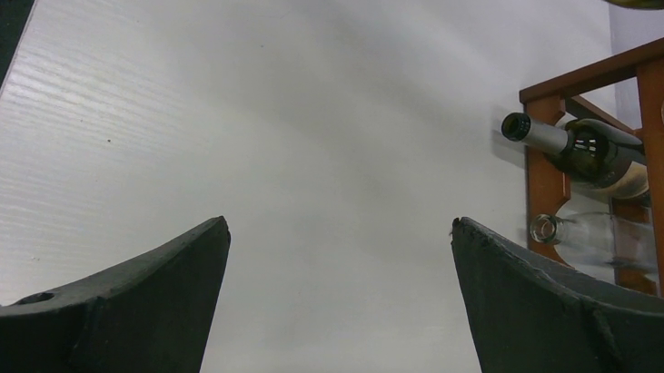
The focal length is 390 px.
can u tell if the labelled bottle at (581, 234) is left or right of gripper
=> Right!
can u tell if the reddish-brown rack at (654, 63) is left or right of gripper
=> Right!
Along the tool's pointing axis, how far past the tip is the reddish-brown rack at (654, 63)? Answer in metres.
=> Estimated 0.224 m.
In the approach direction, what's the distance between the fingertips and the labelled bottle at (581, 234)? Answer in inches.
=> I'd say 5.0 in.
